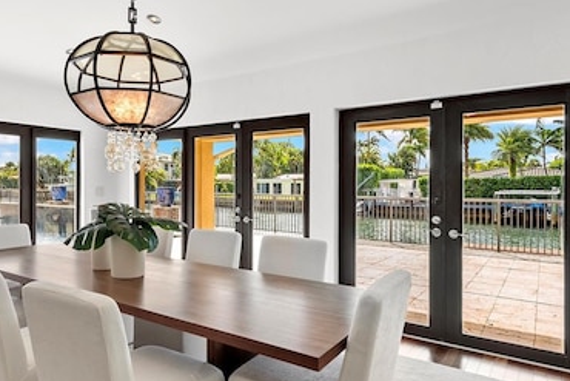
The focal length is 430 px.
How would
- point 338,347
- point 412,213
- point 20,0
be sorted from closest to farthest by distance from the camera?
point 338,347
point 20,0
point 412,213

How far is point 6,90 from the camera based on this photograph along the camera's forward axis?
15.5 ft

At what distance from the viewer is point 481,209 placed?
367 cm

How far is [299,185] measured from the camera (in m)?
4.55

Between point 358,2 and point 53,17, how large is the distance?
2155mm

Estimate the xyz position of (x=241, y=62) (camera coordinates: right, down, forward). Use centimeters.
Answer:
(-45, -123, 431)

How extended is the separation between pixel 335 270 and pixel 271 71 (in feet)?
6.94

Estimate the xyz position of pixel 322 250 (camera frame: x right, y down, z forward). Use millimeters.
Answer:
(233, 398, 2817)

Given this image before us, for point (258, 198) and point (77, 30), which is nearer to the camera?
point (77, 30)

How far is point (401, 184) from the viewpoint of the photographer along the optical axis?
4002mm

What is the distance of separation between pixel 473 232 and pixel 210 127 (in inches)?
118

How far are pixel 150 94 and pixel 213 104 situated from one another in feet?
9.52

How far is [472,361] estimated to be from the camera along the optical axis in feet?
11.0

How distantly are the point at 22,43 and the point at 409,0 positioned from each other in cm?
309

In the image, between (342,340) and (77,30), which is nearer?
(342,340)

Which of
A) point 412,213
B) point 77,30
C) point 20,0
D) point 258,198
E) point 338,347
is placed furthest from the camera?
point 258,198

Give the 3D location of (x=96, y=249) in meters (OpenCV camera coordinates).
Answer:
(-1.12, 0.35, 2.44)

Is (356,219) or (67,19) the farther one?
(356,219)

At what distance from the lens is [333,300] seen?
2.11m

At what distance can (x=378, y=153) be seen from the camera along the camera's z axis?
4.13m

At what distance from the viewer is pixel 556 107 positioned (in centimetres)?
342

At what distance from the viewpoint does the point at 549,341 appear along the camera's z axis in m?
3.41

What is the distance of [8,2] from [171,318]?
8.18 feet
